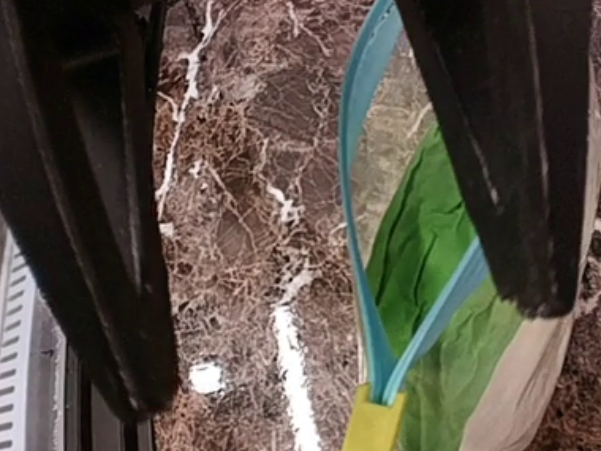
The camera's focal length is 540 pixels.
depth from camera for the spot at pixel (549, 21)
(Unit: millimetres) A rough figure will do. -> 47 mm
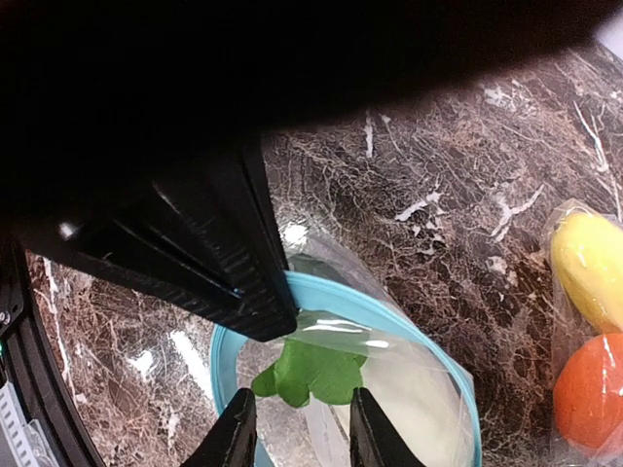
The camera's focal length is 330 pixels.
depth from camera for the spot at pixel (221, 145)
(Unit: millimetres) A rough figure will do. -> 63 mm
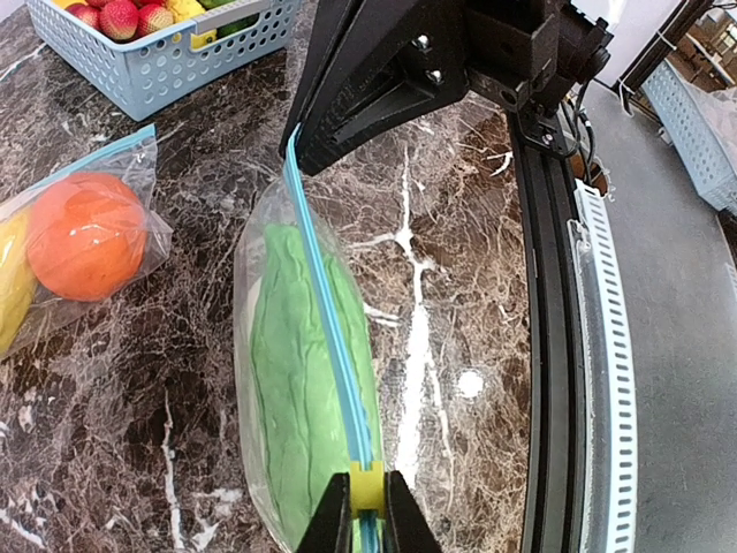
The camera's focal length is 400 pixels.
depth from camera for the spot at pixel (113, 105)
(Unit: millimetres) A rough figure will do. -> 285 mm
